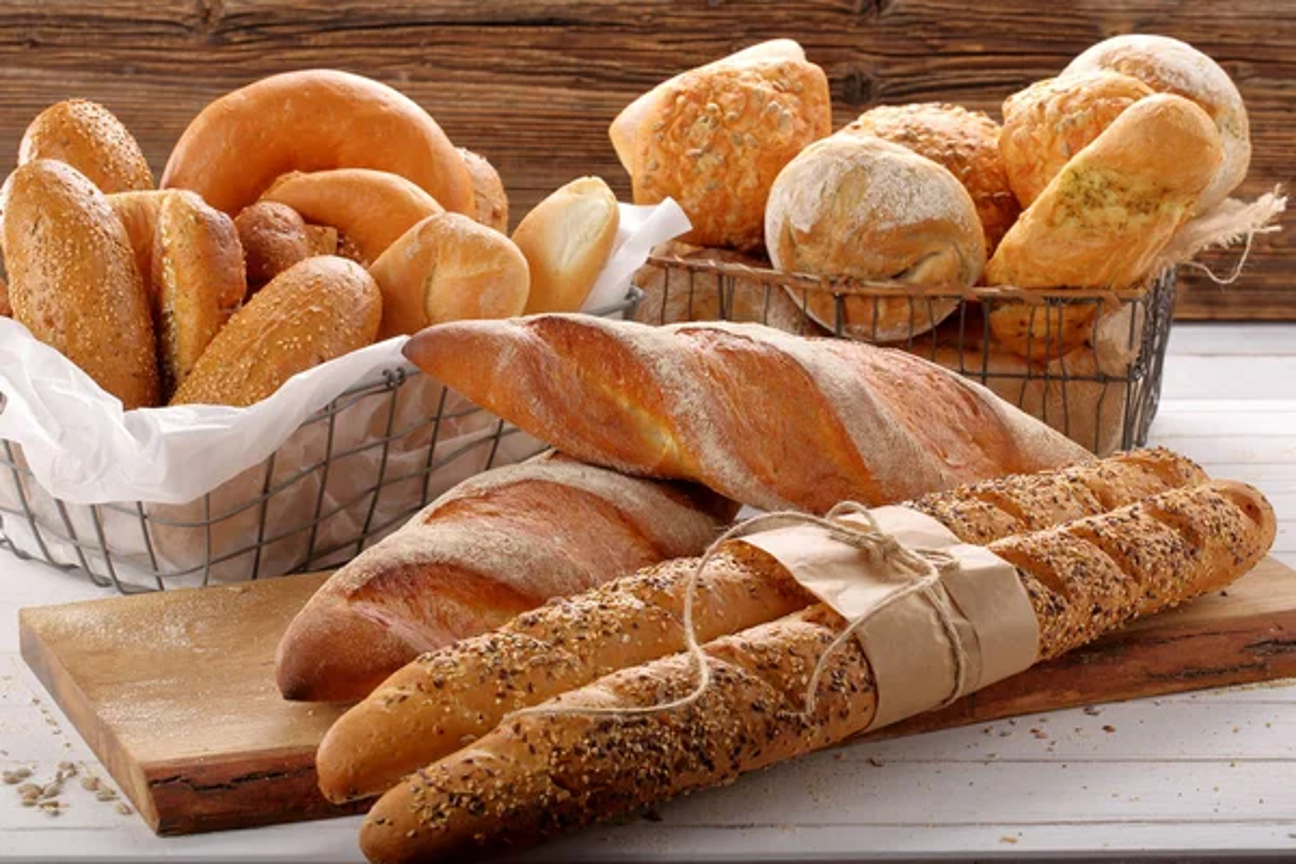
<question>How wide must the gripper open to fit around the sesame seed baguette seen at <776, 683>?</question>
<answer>57 mm</answer>
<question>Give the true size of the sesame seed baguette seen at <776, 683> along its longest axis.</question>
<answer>411 mm</answer>
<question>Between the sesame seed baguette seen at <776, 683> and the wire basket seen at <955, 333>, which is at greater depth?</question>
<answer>the wire basket</answer>
